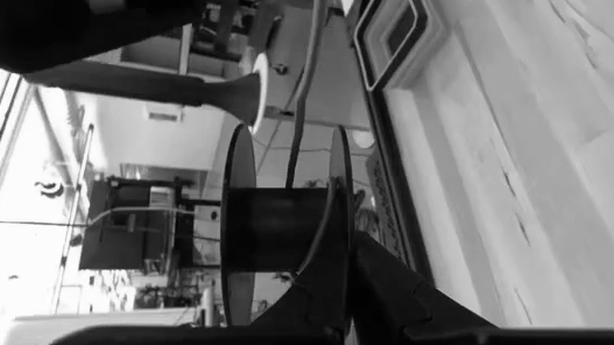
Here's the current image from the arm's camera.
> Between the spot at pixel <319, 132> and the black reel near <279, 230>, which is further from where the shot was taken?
the spot at pixel <319, 132>
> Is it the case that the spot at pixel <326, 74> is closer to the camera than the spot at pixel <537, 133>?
no
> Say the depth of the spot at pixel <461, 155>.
0.37 metres
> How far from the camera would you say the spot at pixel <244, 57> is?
3.31 metres
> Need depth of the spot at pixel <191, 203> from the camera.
2.66 metres
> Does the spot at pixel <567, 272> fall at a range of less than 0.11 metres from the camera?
no
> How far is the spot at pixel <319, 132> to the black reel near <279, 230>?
2.59 metres
